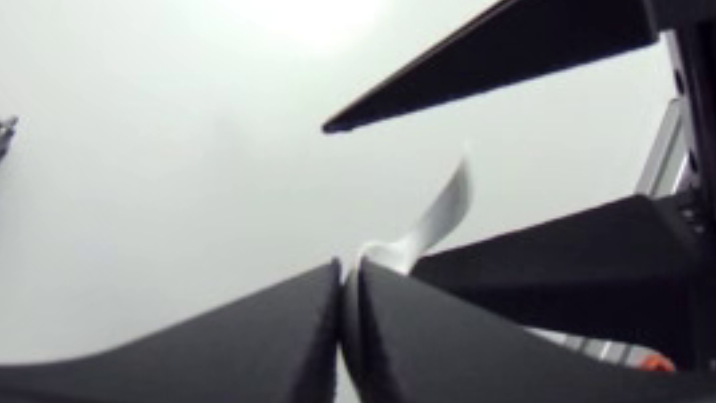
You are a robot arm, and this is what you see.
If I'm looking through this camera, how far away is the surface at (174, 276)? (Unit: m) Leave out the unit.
0.295
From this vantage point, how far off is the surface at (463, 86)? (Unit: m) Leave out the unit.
0.122
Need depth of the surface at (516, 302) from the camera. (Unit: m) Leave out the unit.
0.139
